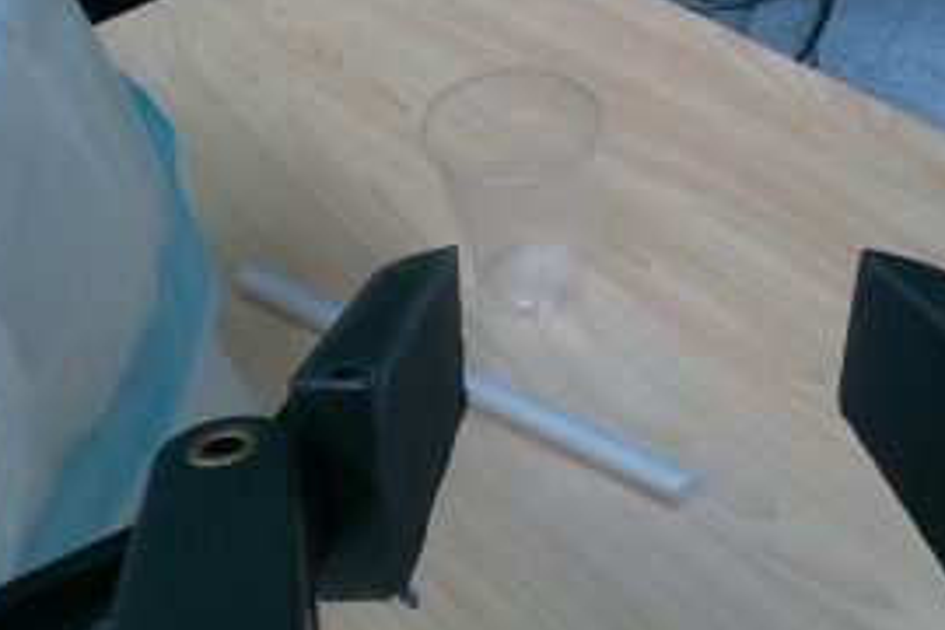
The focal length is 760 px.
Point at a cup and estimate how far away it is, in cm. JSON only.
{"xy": [512, 124], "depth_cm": 32.8}
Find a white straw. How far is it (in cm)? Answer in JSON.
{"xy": [306, 306], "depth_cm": 35.7}
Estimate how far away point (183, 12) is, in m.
0.524
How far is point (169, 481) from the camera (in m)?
0.063
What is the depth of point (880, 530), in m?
0.286
